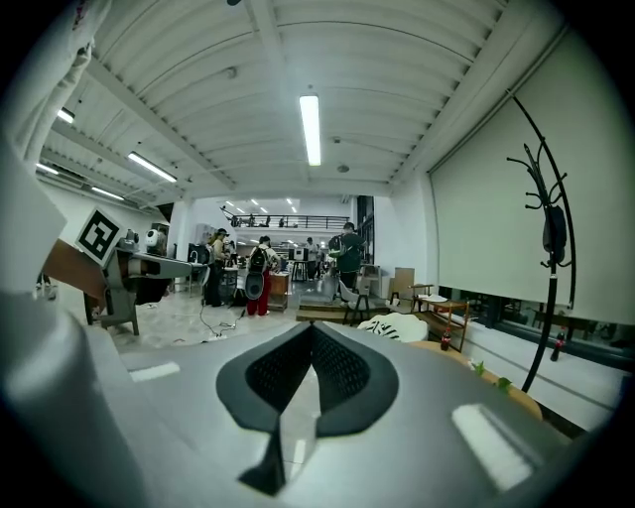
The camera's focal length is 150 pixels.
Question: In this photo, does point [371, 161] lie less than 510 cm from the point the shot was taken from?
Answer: Yep.

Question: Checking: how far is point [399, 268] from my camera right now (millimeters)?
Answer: 2681 mm.

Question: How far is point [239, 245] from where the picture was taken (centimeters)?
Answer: 550.1 cm.

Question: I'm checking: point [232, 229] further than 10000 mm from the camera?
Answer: Nope.

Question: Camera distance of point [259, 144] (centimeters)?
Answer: 217.8 cm.

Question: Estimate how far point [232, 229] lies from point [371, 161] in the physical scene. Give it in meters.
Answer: 5.231 m.

